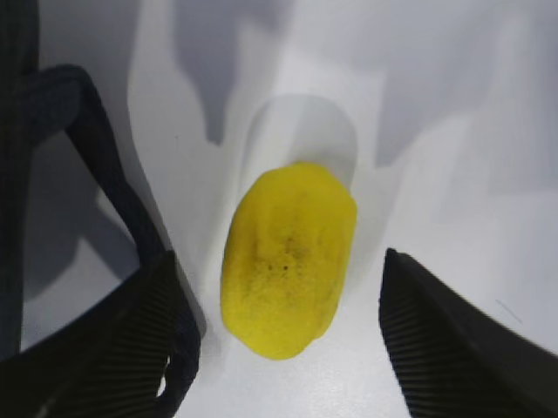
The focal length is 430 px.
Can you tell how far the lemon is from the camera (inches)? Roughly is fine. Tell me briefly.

It's roughly 5 inches from the lens.

